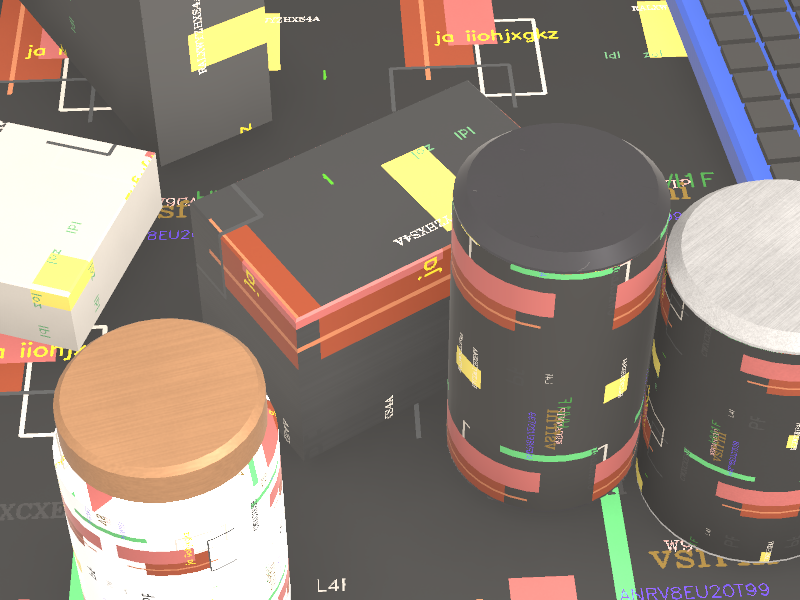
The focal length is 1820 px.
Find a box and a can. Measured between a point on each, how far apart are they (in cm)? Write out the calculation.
Box: pixel (345, 266), depth ~ 59.7 cm
Can: pixel (552, 312), depth ~ 54.2 cm
Offset across the image ~ 6.5 cm
Depth offset = 59.7 - 54.2 = 5.5 cm
Distance = sqrt(offset across the image**2 + depth offset**2) = sqrt(6.5**2 + 5.5**2) = 8.5 cm
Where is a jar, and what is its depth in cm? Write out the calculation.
Pixel: (171, 467)
Edges: (56, 472), (279, 454)
Size in pixels = sqrt((279 - 56)**2 + (472 - 454)**2) = 224 px
Actual size ~ 6.3 cm
Depth = focal length * actual size / size in pixels = 1820 * 6.3 / 224 = 51.2 cm
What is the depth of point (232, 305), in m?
0.626
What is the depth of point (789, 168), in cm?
71.2
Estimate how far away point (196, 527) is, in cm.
50.7
